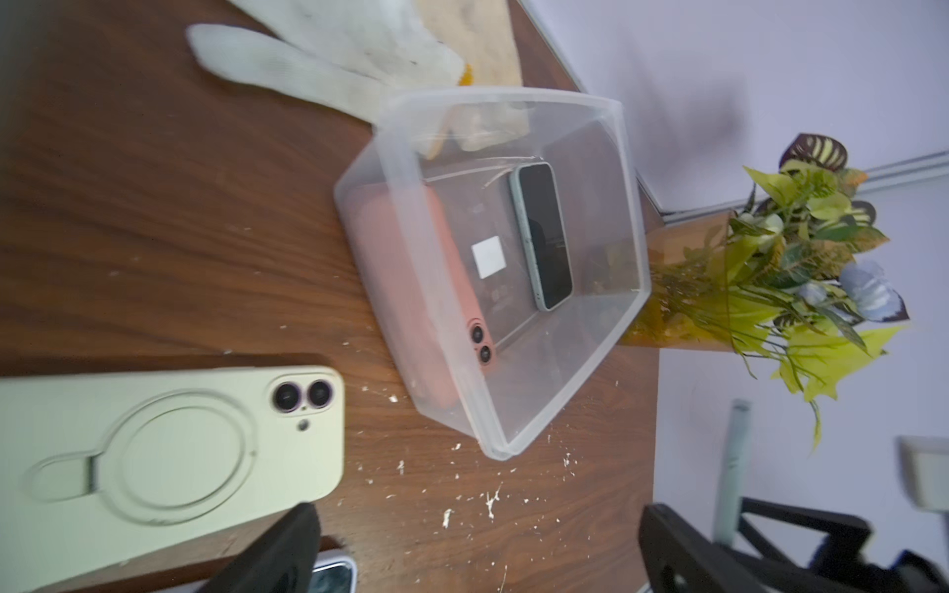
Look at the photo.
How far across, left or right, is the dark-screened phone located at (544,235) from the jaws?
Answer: right by 81mm
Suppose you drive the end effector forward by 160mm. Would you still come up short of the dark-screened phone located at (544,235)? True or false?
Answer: true
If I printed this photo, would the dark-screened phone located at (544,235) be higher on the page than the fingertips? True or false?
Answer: true
